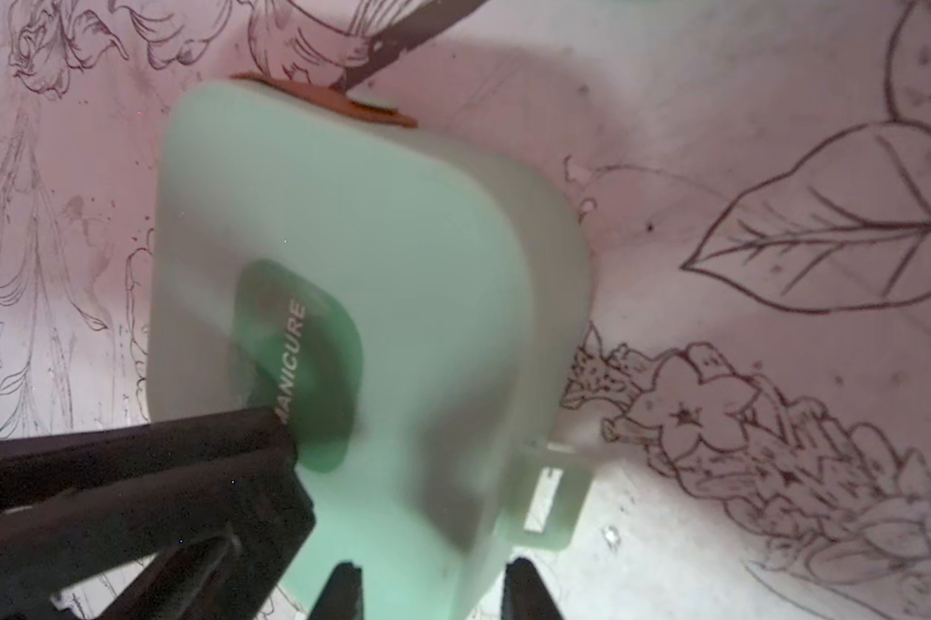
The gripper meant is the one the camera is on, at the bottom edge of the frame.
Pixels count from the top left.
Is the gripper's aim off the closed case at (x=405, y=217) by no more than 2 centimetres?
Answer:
no
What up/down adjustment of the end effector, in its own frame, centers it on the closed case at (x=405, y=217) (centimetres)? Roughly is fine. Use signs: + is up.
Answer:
5
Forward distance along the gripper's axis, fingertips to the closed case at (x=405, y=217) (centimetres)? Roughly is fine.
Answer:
3
